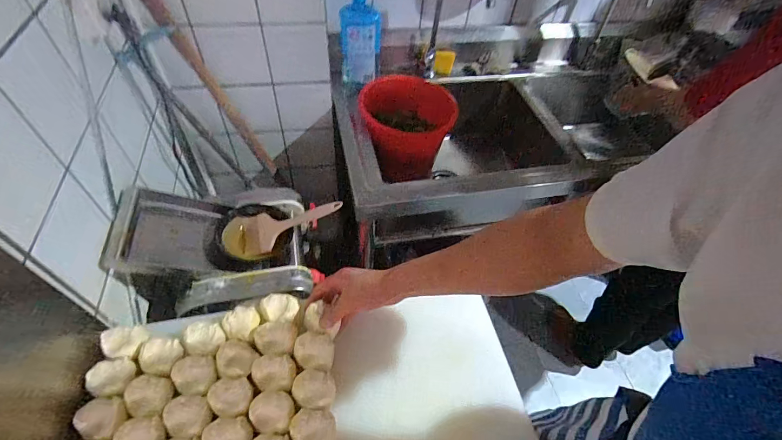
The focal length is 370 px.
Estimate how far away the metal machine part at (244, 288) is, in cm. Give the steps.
Edges: (176, 303), (312, 276)
Physical size ≈ 24.7 cm
Size in pixels = sqrt((312 - 176)^2 + (303 - 276)^2) = 139 px
Depth = focal length * physical size / size in pixels = 370 * 24.7 / 139 = 65.7 cm
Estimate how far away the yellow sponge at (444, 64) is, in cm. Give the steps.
Edges: (444, 49), (444, 76)
Physical size ≈ 8.5 cm
Size in pixels = 76 - 49 = 27 px
Depth = focal length * physical size / size in pixels = 370 * 8.5 / 27 = 116.5 cm
